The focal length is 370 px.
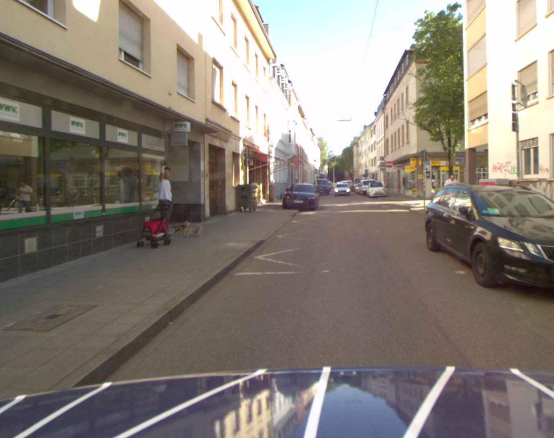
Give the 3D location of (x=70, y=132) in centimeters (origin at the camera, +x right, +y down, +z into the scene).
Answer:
(-367, -162, 714)

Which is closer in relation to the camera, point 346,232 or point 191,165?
point 346,232

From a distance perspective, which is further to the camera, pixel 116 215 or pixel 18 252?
pixel 116 215

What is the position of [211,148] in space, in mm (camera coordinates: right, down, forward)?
(-2481, -2849, 14945)

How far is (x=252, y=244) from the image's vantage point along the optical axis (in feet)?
32.3

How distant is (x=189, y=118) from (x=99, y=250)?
5.53 meters

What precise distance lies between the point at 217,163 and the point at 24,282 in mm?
10452

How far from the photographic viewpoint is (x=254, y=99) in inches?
846

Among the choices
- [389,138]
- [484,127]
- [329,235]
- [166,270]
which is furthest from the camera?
[389,138]

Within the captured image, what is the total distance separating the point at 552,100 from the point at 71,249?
1326 cm

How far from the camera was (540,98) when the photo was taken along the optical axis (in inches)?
423

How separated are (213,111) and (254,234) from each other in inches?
214

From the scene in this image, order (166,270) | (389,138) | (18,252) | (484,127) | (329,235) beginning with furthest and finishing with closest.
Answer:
(389,138), (484,127), (329,235), (166,270), (18,252)

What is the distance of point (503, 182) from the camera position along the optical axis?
13.0 m

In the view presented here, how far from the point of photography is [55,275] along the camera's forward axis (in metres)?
6.94

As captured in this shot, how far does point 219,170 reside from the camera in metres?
16.2

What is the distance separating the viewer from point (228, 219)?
15.7 metres

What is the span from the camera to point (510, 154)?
43.0 ft

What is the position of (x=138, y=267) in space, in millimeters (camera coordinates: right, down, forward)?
(-2492, 861, 7375)

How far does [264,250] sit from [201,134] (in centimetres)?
551

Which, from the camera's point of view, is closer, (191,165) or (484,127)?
(191,165)

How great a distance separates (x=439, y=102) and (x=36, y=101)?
18.8m

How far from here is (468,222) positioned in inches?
218
